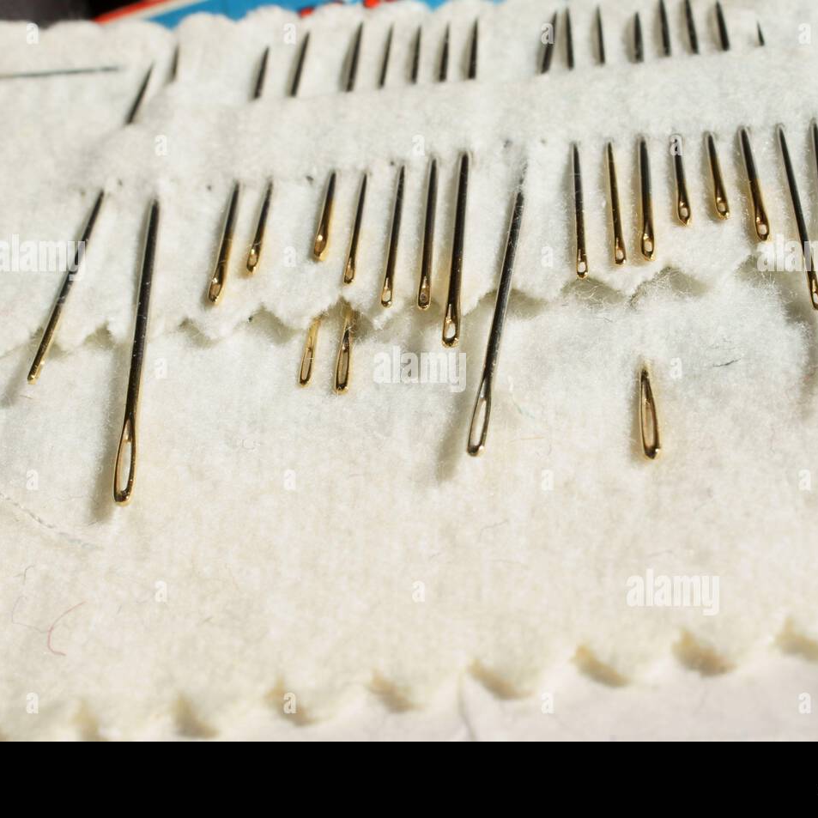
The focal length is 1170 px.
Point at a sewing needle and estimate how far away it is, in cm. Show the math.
Location: (136, 366)
Endpoints: (121, 505), (154, 199)
Size in the image = sqrt((154 - 121)^2 + (505 - 199)^2) = 308 px
True size ≈ 2.6 cm
Distance from the camera = focal length * true size / size in the image = 1170 * 2.6 / 308 = 9.9 cm
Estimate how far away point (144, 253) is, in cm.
10.7
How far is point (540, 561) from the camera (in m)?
0.09
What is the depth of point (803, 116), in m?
0.10
